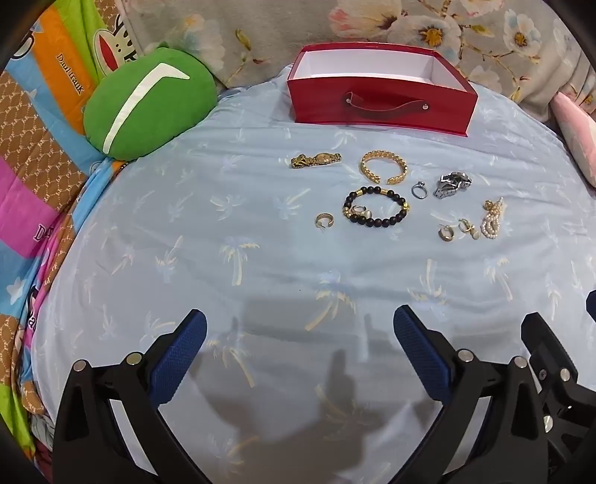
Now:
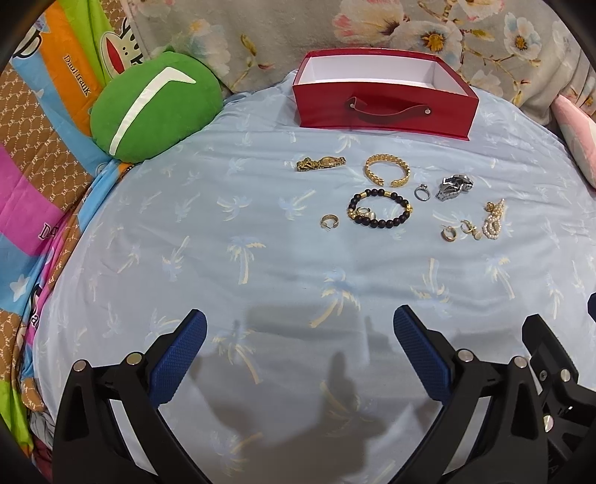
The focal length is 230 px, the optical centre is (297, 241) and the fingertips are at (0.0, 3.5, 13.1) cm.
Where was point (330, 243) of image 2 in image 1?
[325, 243]
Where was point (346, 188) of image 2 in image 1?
[342, 186]
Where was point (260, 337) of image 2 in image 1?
[256, 340]
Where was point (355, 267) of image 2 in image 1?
[351, 268]
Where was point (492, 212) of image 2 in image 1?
[491, 210]
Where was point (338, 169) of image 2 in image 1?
[333, 165]
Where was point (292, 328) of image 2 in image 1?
[288, 331]
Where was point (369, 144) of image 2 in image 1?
[365, 140]
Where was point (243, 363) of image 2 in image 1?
[238, 367]
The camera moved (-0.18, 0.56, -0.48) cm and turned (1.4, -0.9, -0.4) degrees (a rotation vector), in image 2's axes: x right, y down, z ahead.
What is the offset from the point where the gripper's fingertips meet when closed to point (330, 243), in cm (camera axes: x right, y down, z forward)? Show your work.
Same point in image 1: (325, 243)
Lens distortion: small
Corrected for the turn = (325, 243) rotated by (-1.4, 0.9, 0.4) degrees = (329, 249)
Disparity in y = 249 - 243 = 6 px, too small to triangulate
Estimated depth: about 21.8 cm
Right of the camera = (x - centre x) * depth / focal length = (330 - 297) * 21.8 / 230 = 3.1 cm
Down from the camera = (y - centre y) * depth / focal length = (243 - 241) * 21.8 / 230 = 0.2 cm
From the fingertips = (right, down, depth) - fingertips = (3.1, 0.2, 21.8) - (0.0, 3.5, 13.1) = (3.1, -3.3, 8.7) cm
If I closed now, would that point be between the fingertips? no
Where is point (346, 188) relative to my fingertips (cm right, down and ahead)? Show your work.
Same point in image 1: (342, 186)
Lens distortion: small
Corrected for the turn = (342, 186) rotated by (-1.4, 0.9, 0.4) degrees = (346, 192)
Disparity in y = 192 - 188 = 4 px, too small to triangulate
Estimated depth: about 26.2 cm
Right of the camera: about 5.7 cm
Down from the camera: about -6.3 cm
From the fingertips = (right, down, depth) - fingertips = (5.7, -6.3, 26.2) - (0.0, 3.5, 13.1) = (5.7, -9.8, 13.1) cm
If I closed now, would that point be between the fingertips? no
